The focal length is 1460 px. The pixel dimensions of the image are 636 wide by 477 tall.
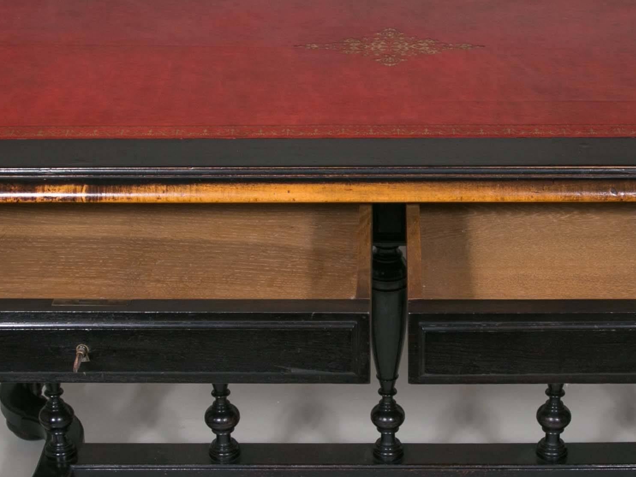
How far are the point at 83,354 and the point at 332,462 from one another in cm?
68

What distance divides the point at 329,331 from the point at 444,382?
0.16m

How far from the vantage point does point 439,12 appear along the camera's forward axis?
2.43 m

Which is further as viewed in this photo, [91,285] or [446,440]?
[446,440]

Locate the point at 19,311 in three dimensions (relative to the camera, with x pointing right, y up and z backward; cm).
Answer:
(-38, -9, -187)

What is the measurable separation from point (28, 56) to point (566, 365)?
3.25ft

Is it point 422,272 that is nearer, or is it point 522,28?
point 422,272

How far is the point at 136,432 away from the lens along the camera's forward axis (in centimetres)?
276

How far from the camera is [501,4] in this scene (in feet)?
8.06

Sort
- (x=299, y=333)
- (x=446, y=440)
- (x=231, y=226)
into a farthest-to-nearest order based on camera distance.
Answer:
(x=446, y=440)
(x=231, y=226)
(x=299, y=333)

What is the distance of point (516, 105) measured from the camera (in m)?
2.08

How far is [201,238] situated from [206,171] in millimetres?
269

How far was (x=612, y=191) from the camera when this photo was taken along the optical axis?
1.89 metres

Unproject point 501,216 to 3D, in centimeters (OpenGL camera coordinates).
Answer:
(28, 3, -221)

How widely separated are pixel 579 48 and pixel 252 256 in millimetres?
621

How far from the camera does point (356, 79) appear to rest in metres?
2.18

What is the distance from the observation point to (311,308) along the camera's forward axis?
6.05 ft

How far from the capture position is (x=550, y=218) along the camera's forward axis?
2197 mm

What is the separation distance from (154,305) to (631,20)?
3.27ft

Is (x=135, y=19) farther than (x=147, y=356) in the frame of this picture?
Yes

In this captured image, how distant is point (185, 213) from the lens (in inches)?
88.6

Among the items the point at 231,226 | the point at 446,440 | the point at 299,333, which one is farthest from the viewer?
the point at 446,440

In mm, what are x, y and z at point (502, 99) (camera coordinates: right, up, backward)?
(266, 201, -2104)
